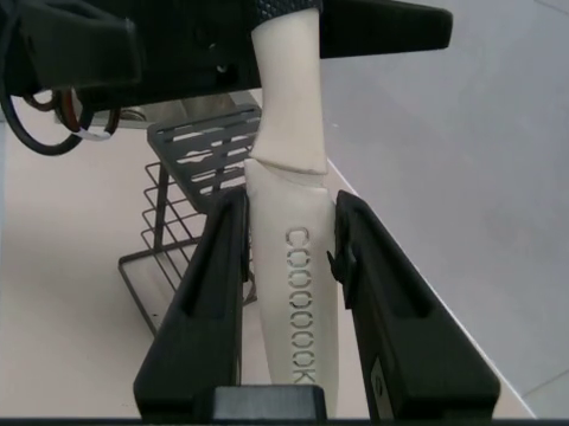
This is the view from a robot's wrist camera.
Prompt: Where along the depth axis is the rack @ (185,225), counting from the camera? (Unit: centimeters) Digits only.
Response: 49.7

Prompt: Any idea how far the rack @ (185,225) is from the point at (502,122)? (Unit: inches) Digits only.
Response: 18.3

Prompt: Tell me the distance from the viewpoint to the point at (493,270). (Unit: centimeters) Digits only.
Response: 59.1

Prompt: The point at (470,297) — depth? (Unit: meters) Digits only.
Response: 0.571

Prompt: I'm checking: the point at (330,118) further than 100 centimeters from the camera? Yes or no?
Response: No.

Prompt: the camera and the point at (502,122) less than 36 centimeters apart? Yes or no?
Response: No.

